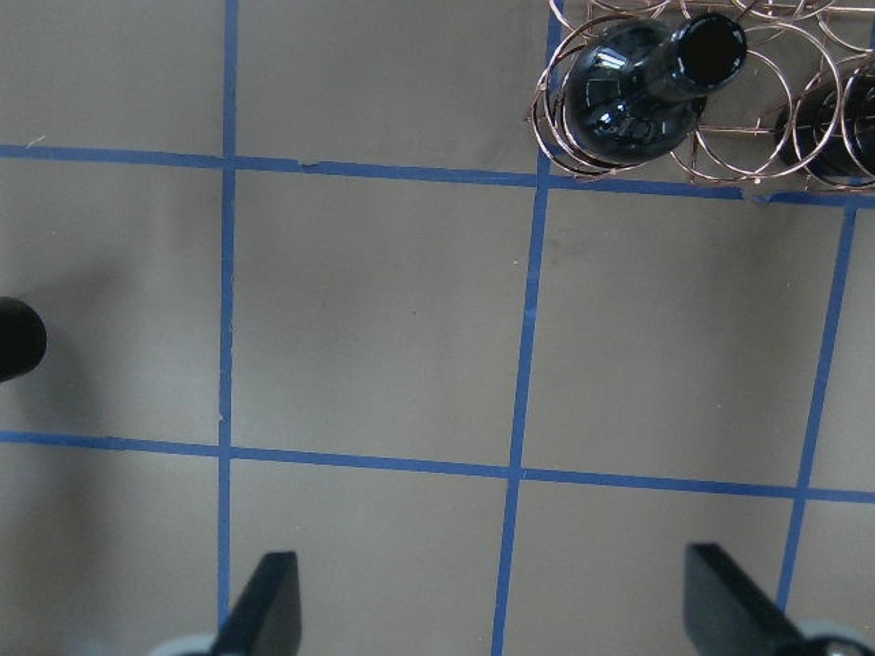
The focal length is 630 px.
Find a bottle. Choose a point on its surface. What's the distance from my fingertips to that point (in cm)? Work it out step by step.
Where the fingertips would meet: pixel (488, 561), depth ≈ 16.0 cm
Bottle: pixel (639, 85), depth ≈ 28.0 cm
Ahead = object depth − fingertip depth = 28.0 − 16.0 = 12.0 cm
Right of the fingertips ≈ 7.5 cm
Down from the fingertips ≈ -16.6 cm
Straight-line distance = √(ahead² + right² + down²) = √(12.0² + 7.5² + (-16.6)²) = 21.8 cm
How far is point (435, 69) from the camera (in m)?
0.477
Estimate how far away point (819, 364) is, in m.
0.507
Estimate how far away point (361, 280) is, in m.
0.507
